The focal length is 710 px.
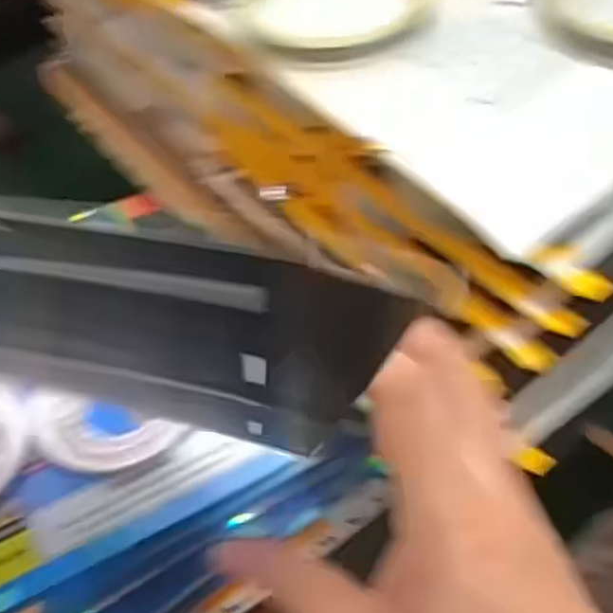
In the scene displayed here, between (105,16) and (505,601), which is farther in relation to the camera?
(105,16)

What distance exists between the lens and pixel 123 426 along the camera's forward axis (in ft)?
1.880

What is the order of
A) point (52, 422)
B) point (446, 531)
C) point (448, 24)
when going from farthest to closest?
1. point (52, 422)
2. point (448, 24)
3. point (446, 531)

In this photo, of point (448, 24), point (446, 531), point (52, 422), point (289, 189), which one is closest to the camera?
point (446, 531)

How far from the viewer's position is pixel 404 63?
1.370 feet

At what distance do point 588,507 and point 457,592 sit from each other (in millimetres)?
508

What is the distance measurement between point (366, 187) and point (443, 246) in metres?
0.065

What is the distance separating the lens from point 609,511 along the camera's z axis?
0.655 metres

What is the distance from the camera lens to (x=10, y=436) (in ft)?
1.809

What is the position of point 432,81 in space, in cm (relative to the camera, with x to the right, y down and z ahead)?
(7.2, -13.0, 41.2)

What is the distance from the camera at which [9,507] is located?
52.2 cm

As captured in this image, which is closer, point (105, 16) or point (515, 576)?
point (515, 576)

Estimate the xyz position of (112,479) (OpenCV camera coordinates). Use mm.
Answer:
(-150, 133, 541)

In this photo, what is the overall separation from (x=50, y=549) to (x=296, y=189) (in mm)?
314

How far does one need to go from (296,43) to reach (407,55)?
67 millimetres

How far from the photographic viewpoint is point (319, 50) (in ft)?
1.395

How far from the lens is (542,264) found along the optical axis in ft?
1.123

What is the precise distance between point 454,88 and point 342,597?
0.287 m

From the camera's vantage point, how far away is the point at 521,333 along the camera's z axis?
37.0 centimetres

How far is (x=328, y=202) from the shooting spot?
0.457 metres

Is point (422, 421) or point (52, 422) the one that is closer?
point (422, 421)

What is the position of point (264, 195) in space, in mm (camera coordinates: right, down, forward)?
(-28, -75, 481)

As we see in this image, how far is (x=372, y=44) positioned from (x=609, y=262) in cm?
18.7
